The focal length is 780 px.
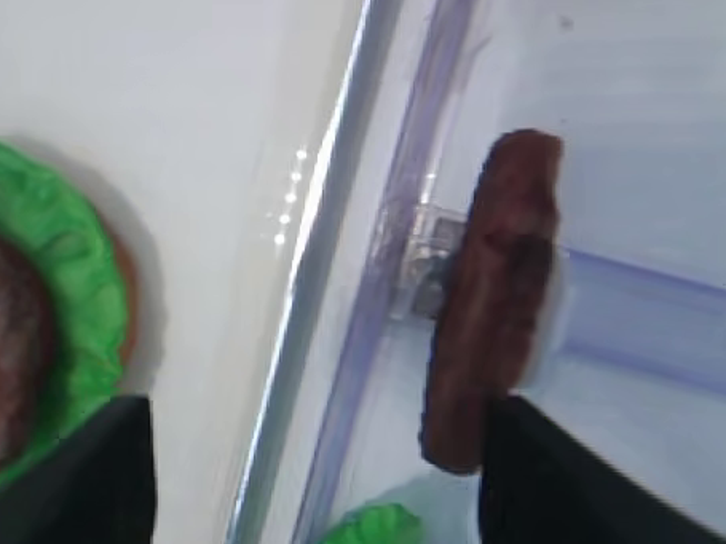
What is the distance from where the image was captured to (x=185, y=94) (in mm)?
259

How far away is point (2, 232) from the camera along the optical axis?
248mm

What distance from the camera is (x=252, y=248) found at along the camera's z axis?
264 millimetres

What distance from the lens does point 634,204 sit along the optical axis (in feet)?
0.838

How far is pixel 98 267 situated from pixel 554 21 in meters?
0.163

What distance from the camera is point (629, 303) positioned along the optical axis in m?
0.260

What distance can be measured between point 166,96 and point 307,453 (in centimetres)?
13.3

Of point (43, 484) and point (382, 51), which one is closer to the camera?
point (43, 484)

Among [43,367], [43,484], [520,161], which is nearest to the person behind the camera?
[43,484]

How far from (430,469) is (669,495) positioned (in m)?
0.080

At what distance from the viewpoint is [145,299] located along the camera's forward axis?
270 millimetres

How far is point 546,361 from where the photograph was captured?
0.265 m

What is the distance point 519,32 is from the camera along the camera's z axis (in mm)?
251

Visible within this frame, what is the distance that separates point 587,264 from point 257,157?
0.374 ft

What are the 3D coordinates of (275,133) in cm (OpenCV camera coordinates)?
(-2.9, -4.6, 25.8)

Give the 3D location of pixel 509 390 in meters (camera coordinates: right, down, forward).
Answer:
(0.032, 0.026, 0.173)

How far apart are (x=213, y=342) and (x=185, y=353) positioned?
0.011m

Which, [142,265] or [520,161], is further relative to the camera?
[142,265]

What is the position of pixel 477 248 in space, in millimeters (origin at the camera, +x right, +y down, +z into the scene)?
(25, -5, 171)

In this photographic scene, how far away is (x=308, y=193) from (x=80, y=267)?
7.8 centimetres

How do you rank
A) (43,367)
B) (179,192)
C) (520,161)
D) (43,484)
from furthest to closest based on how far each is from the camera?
(179,192)
(43,367)
(520,161)
(43,484)

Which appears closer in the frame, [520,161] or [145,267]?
[520,161]

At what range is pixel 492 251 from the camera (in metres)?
0.168
